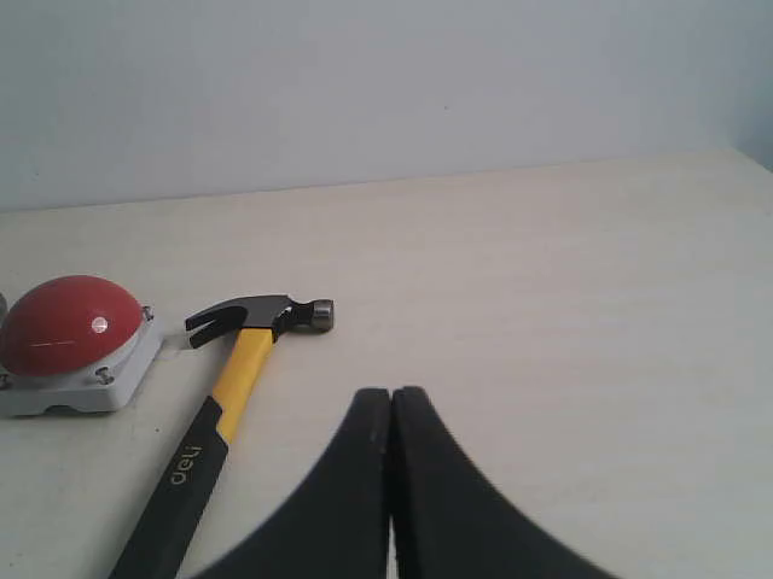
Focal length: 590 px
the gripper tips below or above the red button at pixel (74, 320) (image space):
Below.
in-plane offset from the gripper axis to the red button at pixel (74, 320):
Left: 20.5 cm / down: 9.9 cm.
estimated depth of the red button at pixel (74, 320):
39.8 cm.
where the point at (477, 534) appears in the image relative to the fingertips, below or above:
Below.
